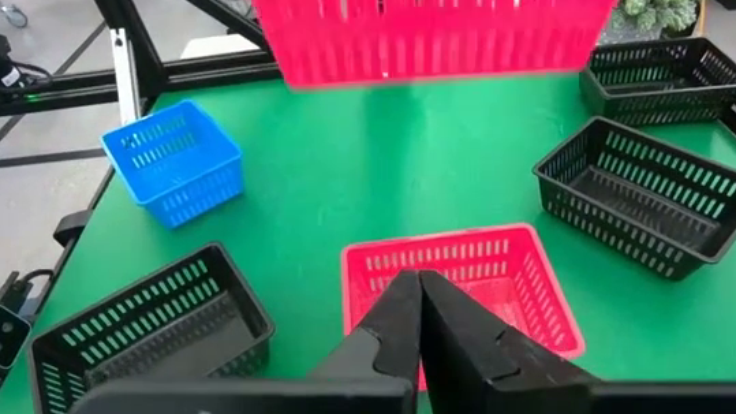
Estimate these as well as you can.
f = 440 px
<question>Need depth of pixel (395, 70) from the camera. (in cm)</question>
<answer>16.7cm</answer>
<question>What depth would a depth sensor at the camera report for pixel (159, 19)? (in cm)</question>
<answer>274.1cm</answer>
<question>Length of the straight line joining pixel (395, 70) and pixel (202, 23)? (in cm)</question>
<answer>285.5cm</answer>
